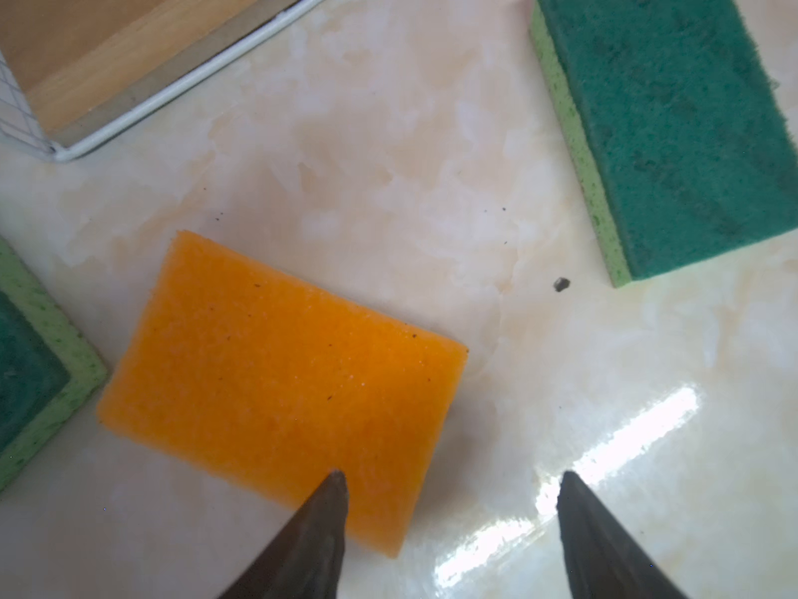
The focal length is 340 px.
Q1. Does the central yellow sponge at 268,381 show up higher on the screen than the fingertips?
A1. yes

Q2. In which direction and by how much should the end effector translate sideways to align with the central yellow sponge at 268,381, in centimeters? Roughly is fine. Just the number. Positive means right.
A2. -6

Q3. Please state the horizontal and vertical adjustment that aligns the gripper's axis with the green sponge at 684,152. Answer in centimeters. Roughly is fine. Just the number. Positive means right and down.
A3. (9, -8)

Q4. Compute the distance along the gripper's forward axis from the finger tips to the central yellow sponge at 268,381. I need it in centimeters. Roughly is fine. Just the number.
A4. 4

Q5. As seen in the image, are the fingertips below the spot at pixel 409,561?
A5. no

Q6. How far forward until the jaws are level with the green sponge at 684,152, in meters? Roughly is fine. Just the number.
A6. 0.07

